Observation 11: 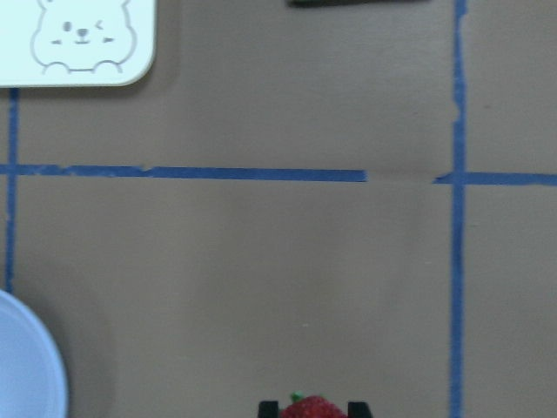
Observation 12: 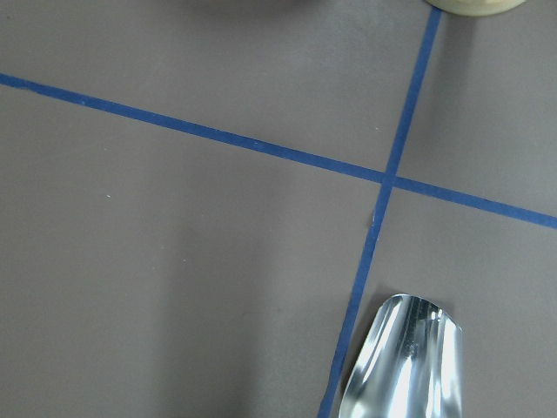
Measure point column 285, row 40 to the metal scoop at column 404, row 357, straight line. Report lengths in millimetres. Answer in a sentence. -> The 3D distance between point column 285, row 40 and the metal scoop at column 404, row 357 comes to 294 millimeters.
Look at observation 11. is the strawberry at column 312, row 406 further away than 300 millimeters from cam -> no
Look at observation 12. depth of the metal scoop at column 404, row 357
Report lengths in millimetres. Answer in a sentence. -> From where the picture was taken, the metal scoop at column 404, row 357 is about 337 millimeters away.
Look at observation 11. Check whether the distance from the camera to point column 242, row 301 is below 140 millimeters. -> no
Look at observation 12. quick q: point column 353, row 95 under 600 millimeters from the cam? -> yes
